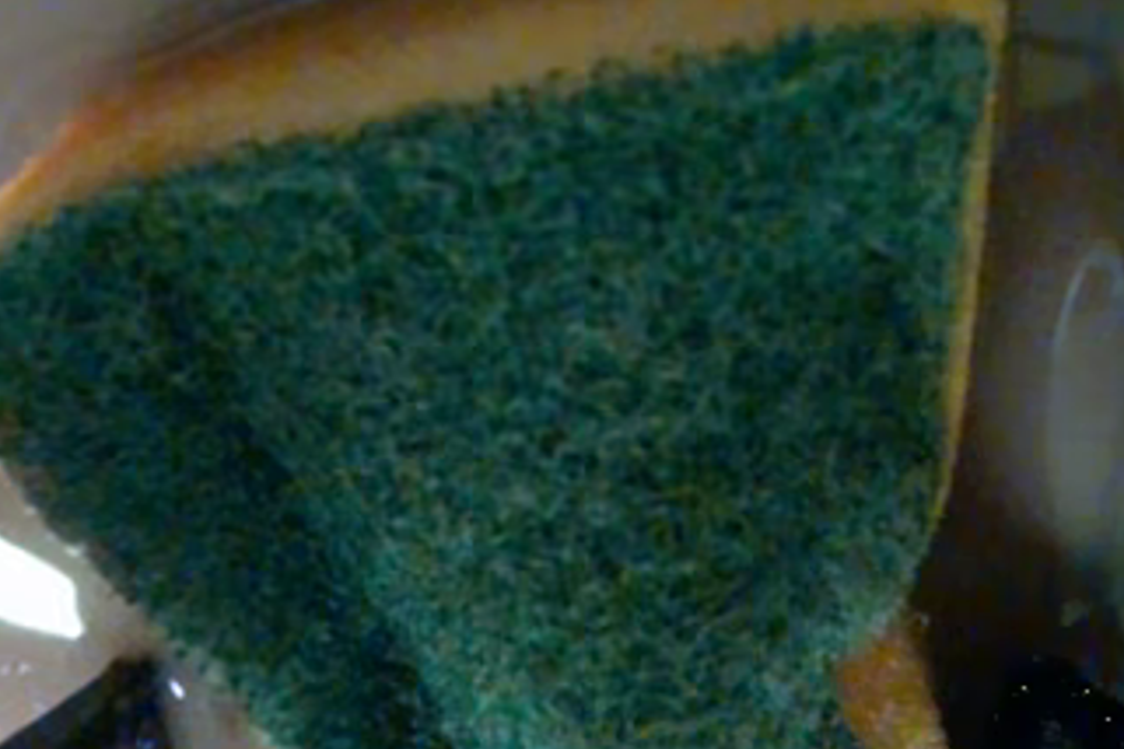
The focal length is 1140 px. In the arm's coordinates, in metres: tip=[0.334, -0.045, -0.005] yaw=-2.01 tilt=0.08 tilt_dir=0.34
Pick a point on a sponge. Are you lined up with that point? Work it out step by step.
Sponge: at (456, 306)
Spot straight below the gripper: (578, 710)
Error right in the image ≈ -0.008 m
Error up in the image ≈ 0.038 m
Image right, in the arm's axes = (cos(yaw), sin(yaw)) = (cos(-2.01), sin(-2.01)) = (-0.425, -0.905)
Image up, in the arm's axes = (-sin(yaw), cos(yaw)) = (0.905, -0.425)
Move = error right × image right + error up × image up = -0.008 × (-0.425, -0.905) + 0.038 × (0.905, -0.425) = (0.038, -0.009) m
Goal = tip + move = (0.334, -0.045) + (0.038, -0.009) = (0.372, -0.054) m
Length of the move = √(0.038² + (-0.009)²) = 0.039 m
Lined up (within 0.02 m)? 0.039 ≥ 0.02, so no
